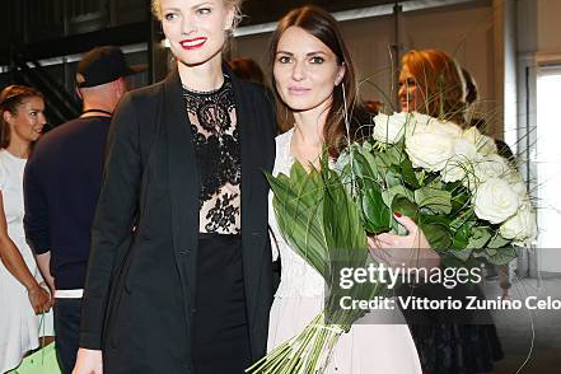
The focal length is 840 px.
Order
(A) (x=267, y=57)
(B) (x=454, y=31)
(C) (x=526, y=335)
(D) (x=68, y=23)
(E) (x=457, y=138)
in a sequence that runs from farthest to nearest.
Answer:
1. (D) (x=68, y=23)
2. (B) (x=454, y=31)
3. (C) (x=526, y=335)
4. (A) (x=267, y=57)
5. (E) (x=457, y=138)

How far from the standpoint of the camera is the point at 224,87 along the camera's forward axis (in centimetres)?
219

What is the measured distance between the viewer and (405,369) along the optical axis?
6.51ft

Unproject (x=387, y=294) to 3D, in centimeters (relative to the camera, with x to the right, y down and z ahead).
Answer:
(24, 24, 192)

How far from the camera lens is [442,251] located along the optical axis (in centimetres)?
191

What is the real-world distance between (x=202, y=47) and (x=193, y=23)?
62 mm

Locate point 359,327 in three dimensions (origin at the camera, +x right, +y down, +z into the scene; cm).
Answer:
(18, 33, 198)

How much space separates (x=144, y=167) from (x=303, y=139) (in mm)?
414

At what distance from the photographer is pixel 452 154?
70.6 inches

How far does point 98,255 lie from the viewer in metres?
2.03

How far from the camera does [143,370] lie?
200 centimetres

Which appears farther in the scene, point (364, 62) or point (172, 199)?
point (364, 62)

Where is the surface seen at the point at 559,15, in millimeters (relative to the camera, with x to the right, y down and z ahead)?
(2395, -1471, 7359)

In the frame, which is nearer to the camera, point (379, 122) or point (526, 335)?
point (379, 122)

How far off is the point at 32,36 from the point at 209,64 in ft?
37.1

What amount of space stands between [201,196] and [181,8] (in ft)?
1.51

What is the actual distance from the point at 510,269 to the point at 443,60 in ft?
4.03

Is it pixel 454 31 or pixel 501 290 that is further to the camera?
pixel 454 31

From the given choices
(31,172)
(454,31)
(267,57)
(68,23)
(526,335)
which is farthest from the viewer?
(68,23)

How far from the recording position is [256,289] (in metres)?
2.05

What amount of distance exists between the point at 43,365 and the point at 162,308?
159 centimetres

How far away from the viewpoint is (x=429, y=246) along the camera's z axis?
74.5 inches

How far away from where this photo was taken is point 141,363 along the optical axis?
2.00 m
